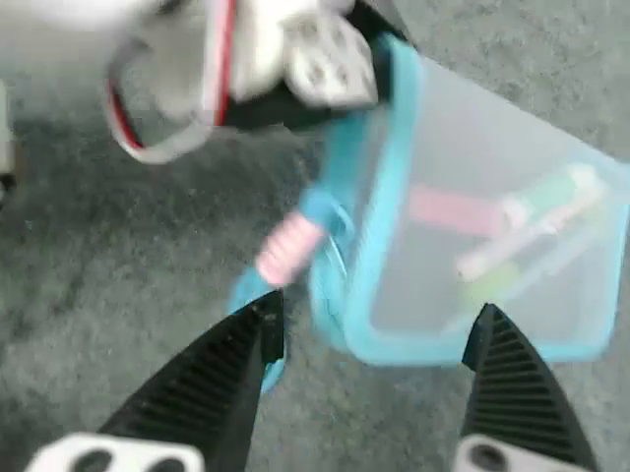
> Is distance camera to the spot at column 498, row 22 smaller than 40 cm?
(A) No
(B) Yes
(B) Yes
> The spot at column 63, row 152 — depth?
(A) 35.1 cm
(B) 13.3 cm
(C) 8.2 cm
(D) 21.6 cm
(D) 21.6 cm
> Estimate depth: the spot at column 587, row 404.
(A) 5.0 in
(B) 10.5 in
(B) 10.5 in
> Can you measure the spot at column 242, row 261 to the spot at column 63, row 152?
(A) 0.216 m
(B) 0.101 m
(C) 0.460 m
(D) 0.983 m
(B) 0.101 m
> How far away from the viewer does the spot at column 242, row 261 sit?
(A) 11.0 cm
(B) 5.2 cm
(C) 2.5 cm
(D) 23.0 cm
(D) 23.0 cm
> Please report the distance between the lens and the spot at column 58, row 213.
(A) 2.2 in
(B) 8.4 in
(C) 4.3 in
(B) 8.4 in
